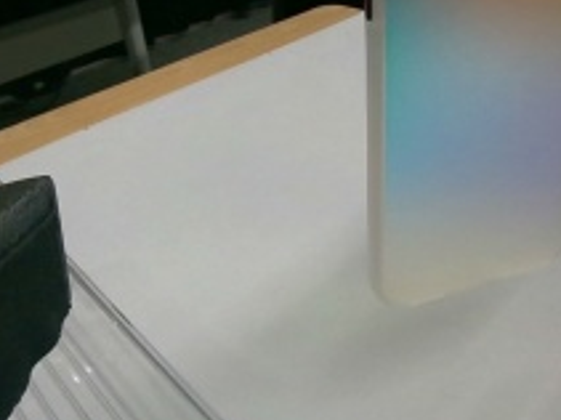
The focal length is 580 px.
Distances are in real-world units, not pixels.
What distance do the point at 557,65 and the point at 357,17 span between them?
50.8cm

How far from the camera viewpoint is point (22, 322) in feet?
0.263

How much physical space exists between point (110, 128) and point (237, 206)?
0.155 meters

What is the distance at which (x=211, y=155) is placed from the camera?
41.3 centimetres

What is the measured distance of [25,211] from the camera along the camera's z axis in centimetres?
8.4

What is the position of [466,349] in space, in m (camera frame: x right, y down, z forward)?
(0.085, 0.063, 0.259)

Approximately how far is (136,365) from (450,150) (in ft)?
0.575

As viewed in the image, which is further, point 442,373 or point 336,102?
point 336,102

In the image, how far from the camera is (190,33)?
2.271 m

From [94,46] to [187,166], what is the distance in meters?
1.520

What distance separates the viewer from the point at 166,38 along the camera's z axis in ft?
7.251

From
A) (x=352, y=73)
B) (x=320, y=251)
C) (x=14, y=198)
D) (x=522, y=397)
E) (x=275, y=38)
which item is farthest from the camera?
(x=275, y=38)

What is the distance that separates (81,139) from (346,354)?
11.24 inches

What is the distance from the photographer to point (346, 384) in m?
0.248

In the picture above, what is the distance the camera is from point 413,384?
0.245 metres

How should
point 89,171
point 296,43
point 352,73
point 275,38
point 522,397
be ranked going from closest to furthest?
point 522,397
point 89,171
point 352,73
point 296,43
point 275,38

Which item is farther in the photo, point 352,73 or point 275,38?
point 275,38

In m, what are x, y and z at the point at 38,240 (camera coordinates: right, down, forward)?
(-0.036, 0.005, 0.085)

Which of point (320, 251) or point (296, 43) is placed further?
point (296, 43)

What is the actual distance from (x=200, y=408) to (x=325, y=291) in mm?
88

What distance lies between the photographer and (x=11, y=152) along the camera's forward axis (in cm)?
47.5

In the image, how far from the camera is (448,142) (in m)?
0.162

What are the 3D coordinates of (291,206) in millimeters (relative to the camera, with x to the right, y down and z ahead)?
(7, -2, 357)
